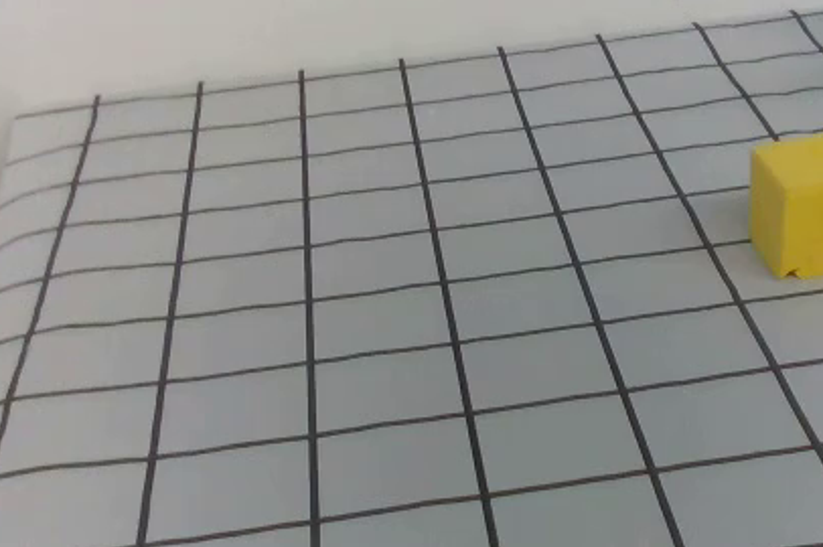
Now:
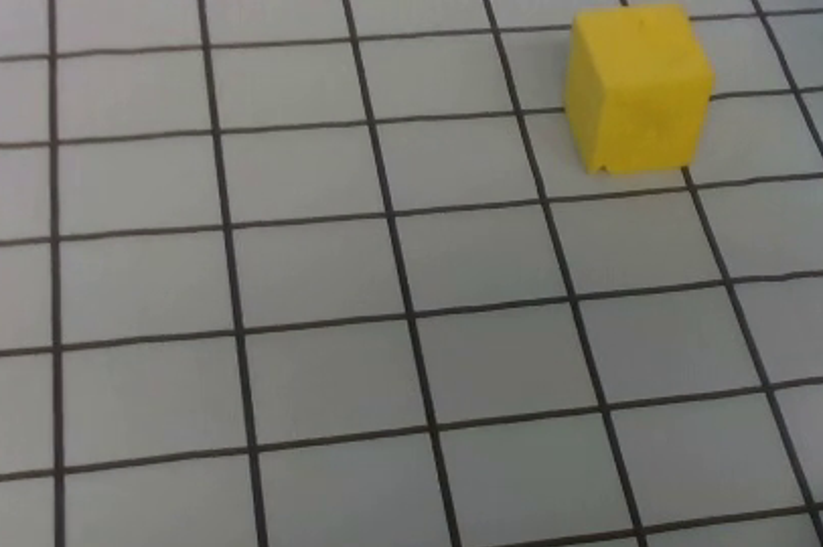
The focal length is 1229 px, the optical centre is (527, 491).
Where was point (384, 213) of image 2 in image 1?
[592, 322]
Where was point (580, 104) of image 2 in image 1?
[764, 225]
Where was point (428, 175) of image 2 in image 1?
[631, 293]
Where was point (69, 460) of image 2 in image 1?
[324, 513]
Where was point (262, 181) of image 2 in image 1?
[485, 310]
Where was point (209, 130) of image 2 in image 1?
[438, 282]
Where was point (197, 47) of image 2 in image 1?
[426, 230]
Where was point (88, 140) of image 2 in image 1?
[337, 297]
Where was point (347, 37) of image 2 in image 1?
[552, 212]
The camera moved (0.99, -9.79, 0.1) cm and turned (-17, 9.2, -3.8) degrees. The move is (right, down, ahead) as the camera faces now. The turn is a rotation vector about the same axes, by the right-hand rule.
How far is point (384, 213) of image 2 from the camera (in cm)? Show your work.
Match in image 1: (592, 322)
Lens distortion: small
Corrected for the turn = (592, 322) rotated by (17, -9.2, 3.8) degrees = (415, -81)
Parallax in y = -81 - 213 = -294 px
Pixels from centre = -81 - 491 = -572 px
Depth = (focal length · move down - pixels from centre · move ahead) / parallax = (1229 · (-9.79) - (-572) · 0.1) / (-294) = (-12031.91 - (-57.2)) / (-294) = -11974.71 / (-294) = 40.7 cm
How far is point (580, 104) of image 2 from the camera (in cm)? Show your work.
Match in image 1: (764, 225)
Lens distortion: small
Corrected for the turn = (764, 225) rotated by (17, -9.2, 3.8) degrees = (610, -174)
Parallax in y = -174 - 104 = -278 px
Pixels from centre = -174 - 491 = -665 px
Depth = (focal length · move down - pixels from centre · move ahead) / parallax = (1229 · (-9.79) - (-665) · 0.1) / (-278) = (-12031.91 - (-66.5)) / (-278) = -11965.41 / (-278) = 43.0 cm
